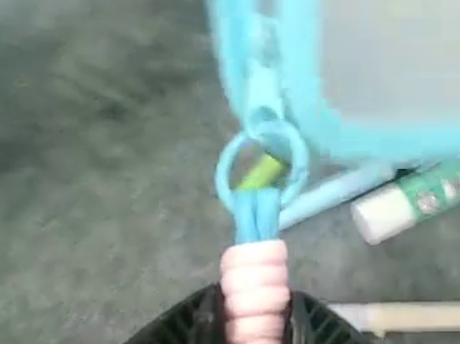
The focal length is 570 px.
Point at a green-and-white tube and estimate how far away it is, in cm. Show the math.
Location: (444, 195)
Opposite edges: (429, 170), (448, 209)
Size in pixels = √((448 − 429)² + (209 − 170)²) = 43 px
Real size ≈ 1.9 cm
Distance from the camera = focal length × real size / size in pixels = 570 × 1.9 / 43 = 25.2 cm
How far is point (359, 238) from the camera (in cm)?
26.5
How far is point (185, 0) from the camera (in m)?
0.25
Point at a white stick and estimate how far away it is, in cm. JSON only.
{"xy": [419, 318], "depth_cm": 26.6}
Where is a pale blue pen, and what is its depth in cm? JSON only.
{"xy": [337, 187], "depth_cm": 25.8}
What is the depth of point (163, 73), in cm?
24.7
